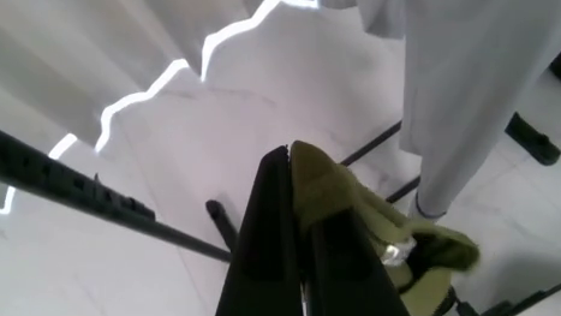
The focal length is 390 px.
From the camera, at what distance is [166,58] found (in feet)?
3.959

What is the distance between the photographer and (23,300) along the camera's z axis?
1089 millimetres

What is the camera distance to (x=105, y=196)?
1.548 feet

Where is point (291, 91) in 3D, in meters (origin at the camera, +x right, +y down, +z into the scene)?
(0.029, -0.192, 1.148)

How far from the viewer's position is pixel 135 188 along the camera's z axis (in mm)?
1149

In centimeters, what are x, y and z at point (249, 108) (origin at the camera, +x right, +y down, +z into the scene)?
(-9.5, -14.6, 116.2)

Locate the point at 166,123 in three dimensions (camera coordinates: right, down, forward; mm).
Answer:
(-361, -110, 1213)

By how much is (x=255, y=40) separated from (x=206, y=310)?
2.706ft

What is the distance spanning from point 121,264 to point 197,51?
68.4 centimetres

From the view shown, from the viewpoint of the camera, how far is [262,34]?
1.259 m

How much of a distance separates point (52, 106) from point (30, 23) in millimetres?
251

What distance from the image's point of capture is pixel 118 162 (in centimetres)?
119.8

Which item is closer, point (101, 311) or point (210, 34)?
point (101, 311)

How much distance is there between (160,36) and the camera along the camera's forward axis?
44.15 inches

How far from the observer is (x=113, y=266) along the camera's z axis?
3.496 ft

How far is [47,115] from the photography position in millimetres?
1066

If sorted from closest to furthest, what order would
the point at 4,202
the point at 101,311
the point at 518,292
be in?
the point at 518,292 → the point at 101,311 → the point at 4,202

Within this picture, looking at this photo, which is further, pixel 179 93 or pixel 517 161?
pixel 179 93

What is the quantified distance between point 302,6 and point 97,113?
0.742 meters

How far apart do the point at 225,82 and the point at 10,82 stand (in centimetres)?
58.3

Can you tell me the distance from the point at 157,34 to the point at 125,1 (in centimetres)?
13.6

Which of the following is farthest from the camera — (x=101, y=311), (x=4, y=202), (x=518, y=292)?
(x=4, y=202)

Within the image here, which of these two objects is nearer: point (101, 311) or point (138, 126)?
point (101, 311)
